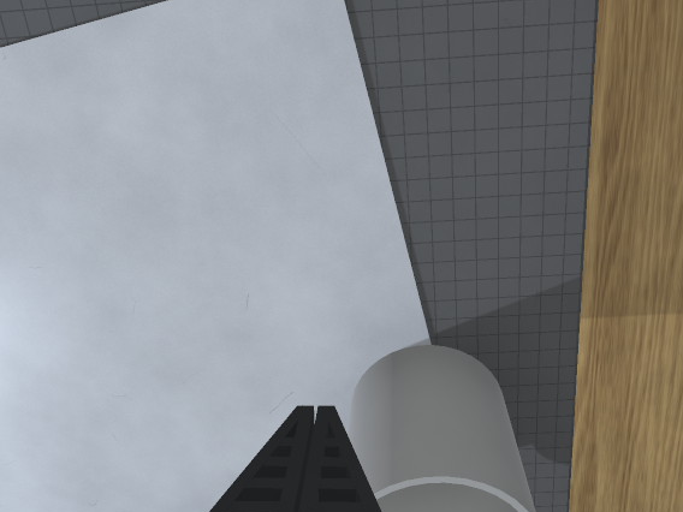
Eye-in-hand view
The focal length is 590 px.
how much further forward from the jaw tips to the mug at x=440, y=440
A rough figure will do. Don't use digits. Eight centimetres
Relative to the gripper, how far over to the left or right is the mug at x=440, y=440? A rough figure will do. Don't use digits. Four centimetres to the right
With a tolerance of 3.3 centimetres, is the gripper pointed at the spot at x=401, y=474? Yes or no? No
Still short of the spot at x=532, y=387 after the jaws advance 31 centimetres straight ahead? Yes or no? No
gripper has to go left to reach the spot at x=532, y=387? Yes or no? No
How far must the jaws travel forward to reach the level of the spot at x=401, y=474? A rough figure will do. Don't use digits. Six centimetres
